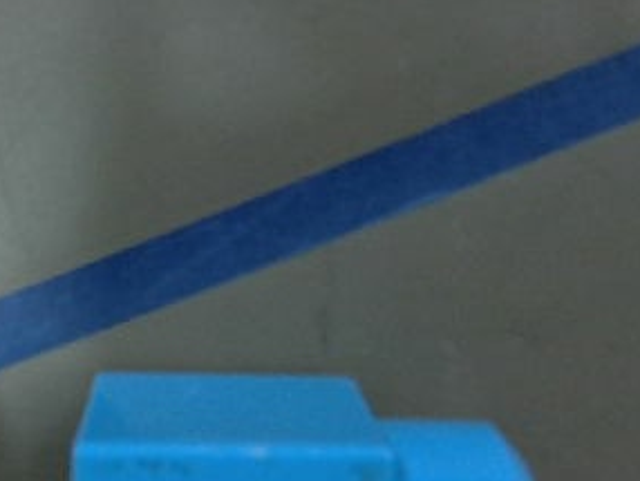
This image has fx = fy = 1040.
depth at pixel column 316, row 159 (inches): 6
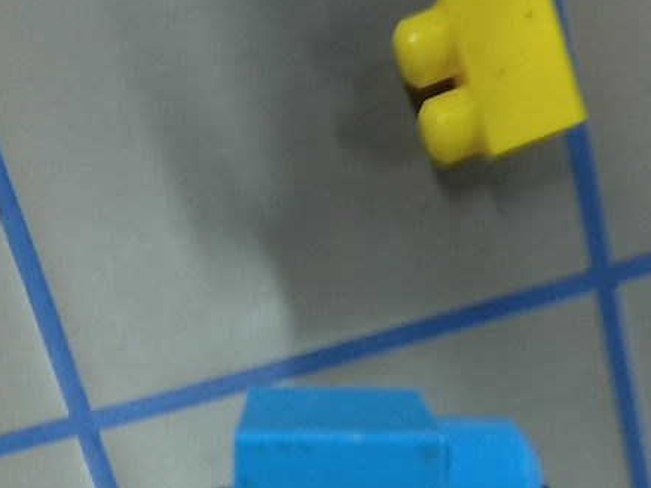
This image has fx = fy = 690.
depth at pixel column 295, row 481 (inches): 5
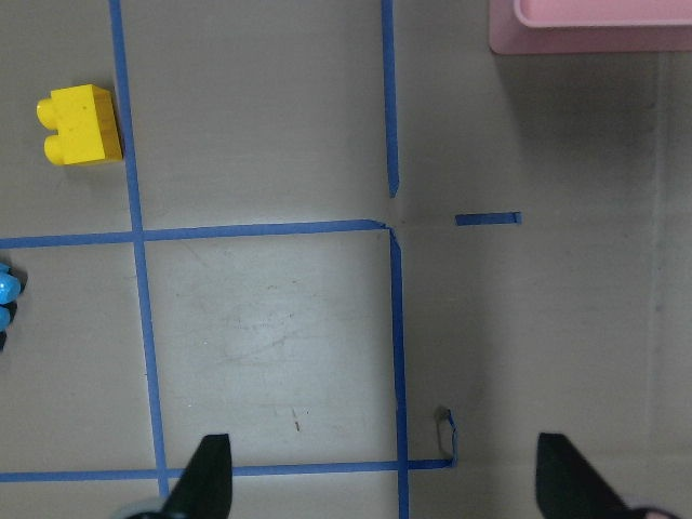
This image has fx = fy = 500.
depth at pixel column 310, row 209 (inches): 18
